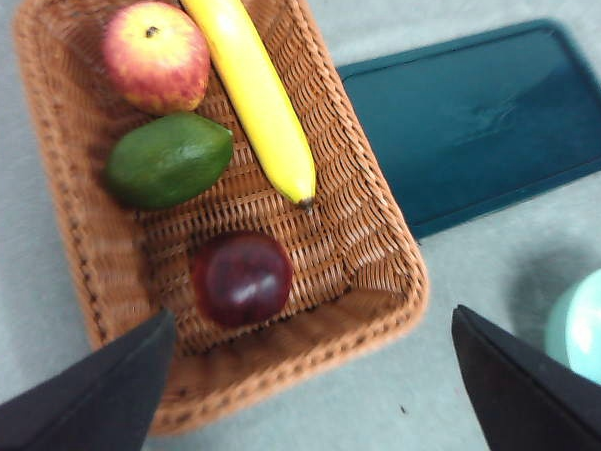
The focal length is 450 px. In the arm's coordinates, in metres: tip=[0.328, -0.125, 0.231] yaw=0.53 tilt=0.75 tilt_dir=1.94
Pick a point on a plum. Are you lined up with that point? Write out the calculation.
Plum: pixel (242, 278)
Spot straight below the gripper: (280, 359)
Offset right in the picture: about -0.024 m
Offset up in the picture: about 0.044 m
Picture right, in the arm's axes = (cos(yaw), sin(yaw)) = (cos(0.53), sin(0.53)) = (0.863, 0.506)
Picture up, in the arm's axes = (-sin(yaw), cos(yaw)) = (-0.506, 0.863)
Move = offset right * picture right + offset up * picture up = -0.024 * (0.863, 0.506) + 0.044 * (-0.506, 0.863) = (-0.043, 0.026) m
New position = tip + move = (0.328, -0.125) + (-0.043, 0.026) = (0.285, -0.099) m
Distance to move = sqrt((-0.043)^2 + 0.026^2) = 0.050 m
Lined up (within 0.02 m)? 0.050 >= 0.02, so no
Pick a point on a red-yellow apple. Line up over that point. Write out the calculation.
Red-yellow apple: pixel (154, 55)
Spot straight below the gripper: (280, 359)
Offset right in the picture: about -0.085 m
Offset up in the picture: about 0.179 m
Picture right, in the arm's axes = (cos(yaw), sin(yaw)) = (cos(0.53), sin(0.53)) = (0.863, 0.506)
Picture up, in the arm's axes = (-sin(yaw), cos(yaw)) = (-0.506, 0.863)
Move = offset right * picture right + offset up * picture up = -0.085 * (0.863, 0.506) + 0.179 * (-0.506, 0.863) = (-0.164, 0.111) m
New position = tip + move = (0.328, -0.125) + (-0.164, 0.111) = (0.164, -0.014) m
Distance to move = sqrt((-0.164)^2 + 0.111^2) = 0.198 m
Lined up already (within 0.02 m)? 0.198 >= 0.02, so no
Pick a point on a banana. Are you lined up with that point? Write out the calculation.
Banana: pixel (248, 72)
Spot straight below the gripper: (280, 359)
Offset right in the picture: about -0.028 m
Offset up in the picture: about 0.191 m
Picture right, in the arm's axes = (cos(yaw), sin(yaw)) = (cos(0.53), sin(0.53)) = (0.863, 0.506)
Picture up, in the arm's axes = (-sin(yaw), cos(yaw)) = (-0.506, 0.863)
Move = offset right * picture right + offset up * picture up = -0.028 * (0.863, 0.506) + 0.191 * (-0.506, 0.863) = (-0.121, 0.151) m
New position = tip + move = (0.328, -0.125) + (-0.121, 0.151) = (0.207, 0.026) m
Distance to move = sqrt((-0.121)^2 + 0.151^2) = 0.193 m
Lined up (within 0.02 m)? 0.193 >= 0.02, so no
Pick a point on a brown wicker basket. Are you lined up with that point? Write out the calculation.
Brown wicker basket: pixel (377, 262)
Spot straight below the gripper: (280, 359)
Offset right in the picture: about 0.065 m
Offset up in the picture: about 0.065 m
Picture right, in the arm's axes = (cos(yaw), sin(yaw)) = (cos(0.53), sin(0.53)) = (0.863, 0.506)
Picture up, in the arm's axes = (-sin(yaw), cos(yaw)) = (-0.506, 0.863)
Move = offset right * picture right + offset up * picture up = 0.065 * (0.863, 0.506) + 0.065 * (-0.506, 0.863) = (0.023, 0.089) m
New position = tip + move = (0.328, -0.125) + (0.023, 0.089) = (0.351, -0.036) m
Distance to move = sqrt(0.023^2 + 0.089^2) = 0.092 m
Lined up (within 0.02 m)? 0.092 >= 0.02, so no
